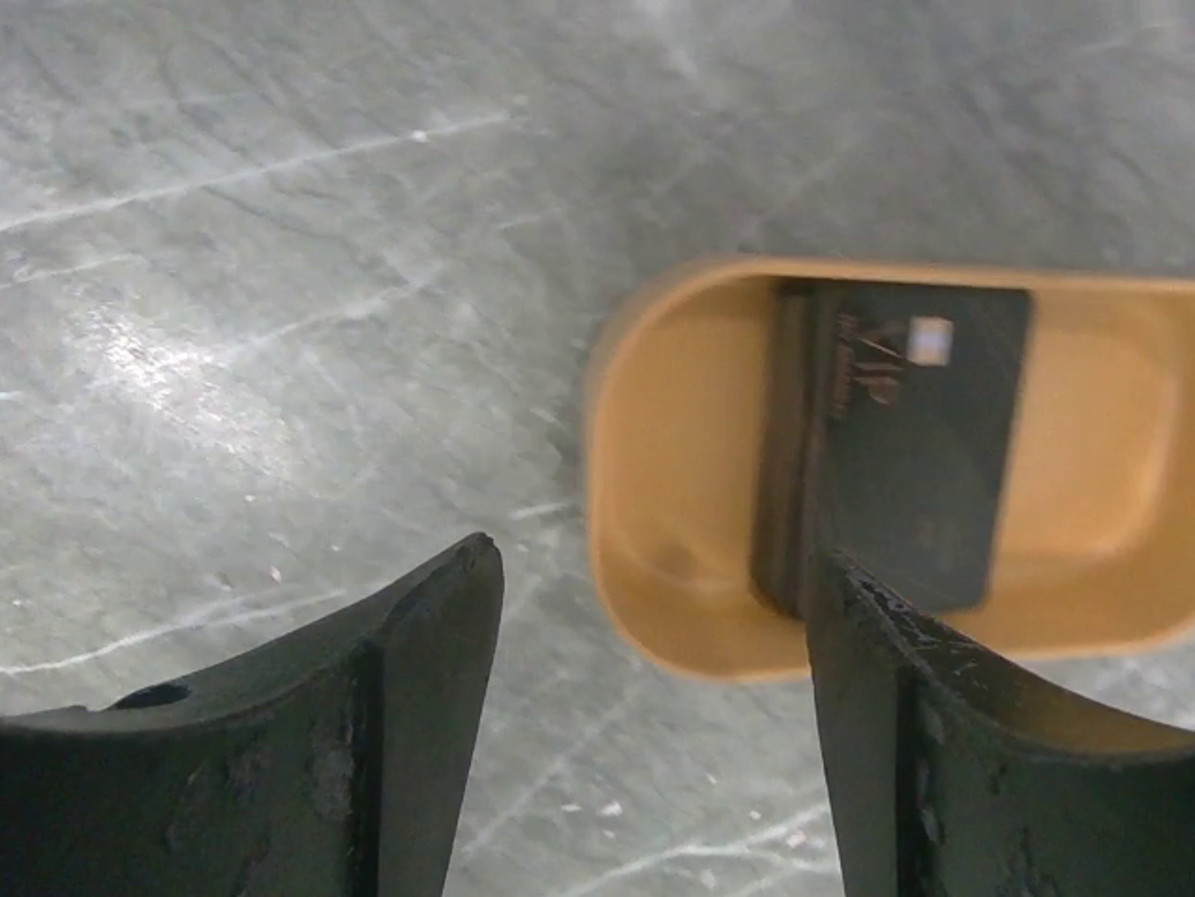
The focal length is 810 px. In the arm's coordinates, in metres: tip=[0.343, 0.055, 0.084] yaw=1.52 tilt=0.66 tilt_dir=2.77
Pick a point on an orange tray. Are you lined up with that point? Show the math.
Orange tray: pixel (1164, 370)
Where the gripper would land if lowered straight down: (607, 469)
Error right in the image ≈ 0.171 m
Error up in the image ≈ 0.019 m
Image right, in the arm's axes = (cos(yaw), sin(yaw)) = (cos(1.52), sin(1.52)) = (0.051, 0.999)
Image up, in the arm's axes = (-sin(yaw), cos(yaw)) = (-0.999, 0.051)
Move = error right × image right + error up × image up = 0.171 × (0.051, 0.999) + 0.019 × (-0.999, 0.051) = (-0.010, 0.172) m
New position = tip + move = (0.343, 0.055) + (-0.010, 0.172) = (0.333, 0.227) m
Length of the move = √((-0.010)² + 0.172²) = 0.172 m
Lined up (within 0.02 m)? 0.172 ≥ 0.02, so no
